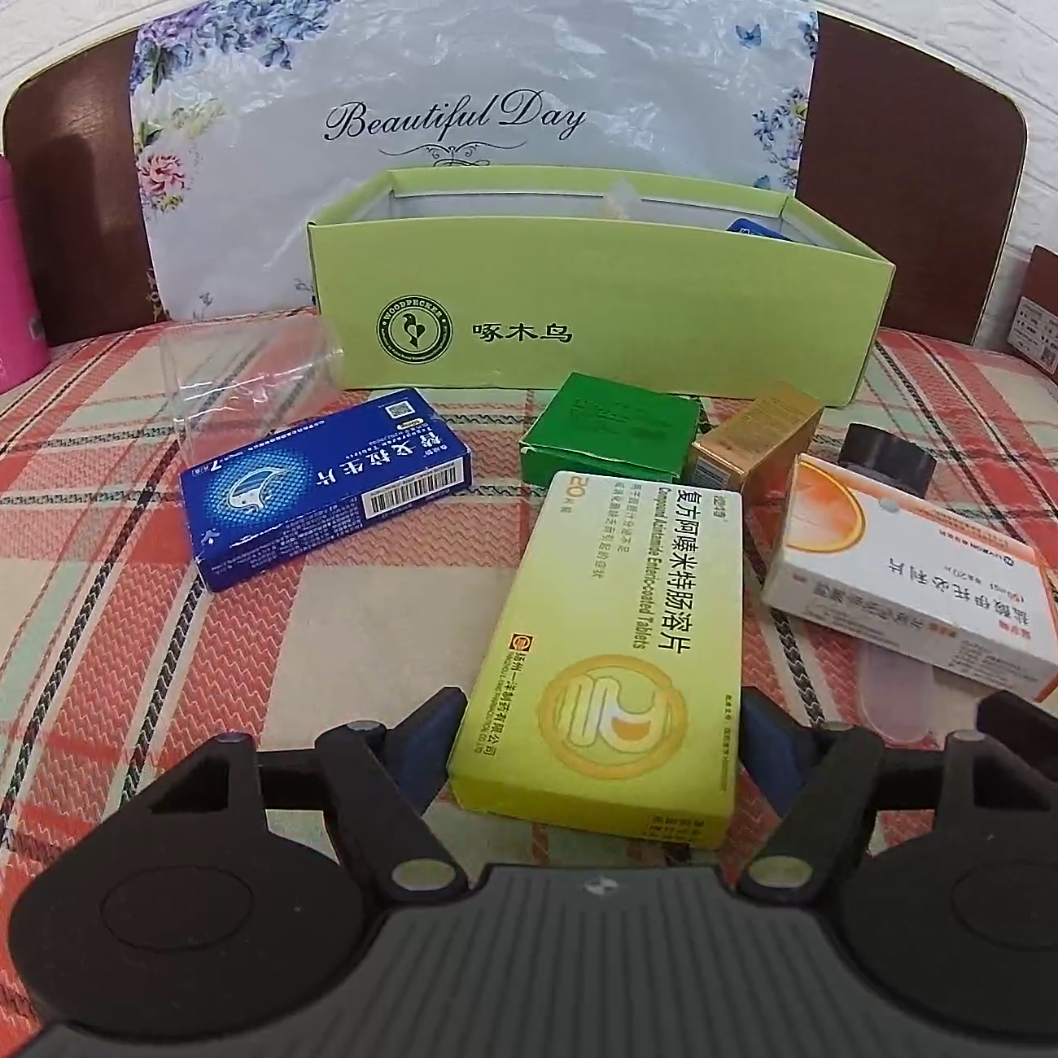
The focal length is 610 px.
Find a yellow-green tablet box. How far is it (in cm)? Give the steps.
Location: (616, 652)
Endpoints: (492, 636), (741, 673)
Size in the image = sqrt((741 - 492)^2 + (673 - 636)^2) = 252 px
Real size ≈ 6.1 cm
Depth = focal length * real size / size in the image = 610 * 6.1 / 252 = 14.8 cm
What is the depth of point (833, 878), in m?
0.060
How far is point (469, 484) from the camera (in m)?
0.229
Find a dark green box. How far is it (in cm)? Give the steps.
Location: (609, 430)
Endpoints: (527, 428), (685, 463)
Size in the image = sqrt((685 - 527)^2 + (463 - 428)^2) = 162 px
Real size ≈ 6.3 cm
Depth = focal length * real size / size in the image = 610 * 6.3 / 162 = 23.7 cm
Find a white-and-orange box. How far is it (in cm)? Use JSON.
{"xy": [917, 577], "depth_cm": 17.5}
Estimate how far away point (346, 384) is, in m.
0.273
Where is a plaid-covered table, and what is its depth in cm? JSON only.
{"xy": [105, 636], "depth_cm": 15.9}
